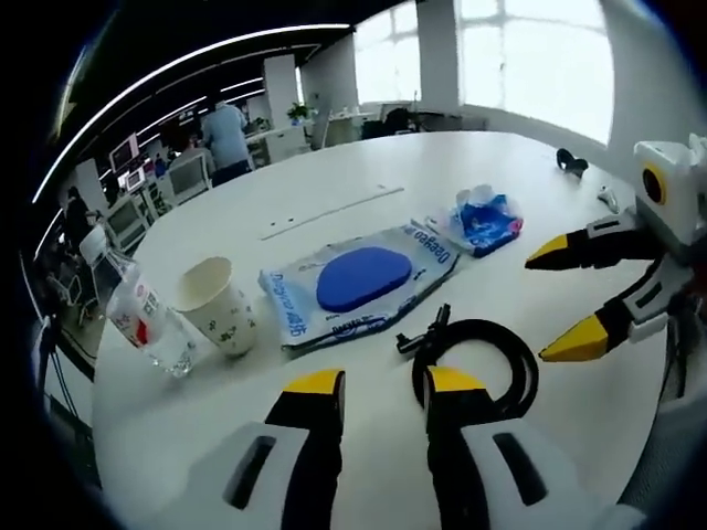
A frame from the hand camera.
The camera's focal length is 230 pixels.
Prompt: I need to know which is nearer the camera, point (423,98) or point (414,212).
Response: Point (414,212) is closer.

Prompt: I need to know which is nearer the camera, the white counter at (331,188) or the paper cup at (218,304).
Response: The paper cup is closer.

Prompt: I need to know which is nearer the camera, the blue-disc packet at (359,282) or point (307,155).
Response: The blue-disc packet at (359,282) is closer.

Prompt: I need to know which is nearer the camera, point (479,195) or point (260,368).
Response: Point (260,368) is closer.

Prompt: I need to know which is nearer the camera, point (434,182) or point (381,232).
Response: Point (381,232) is closer.

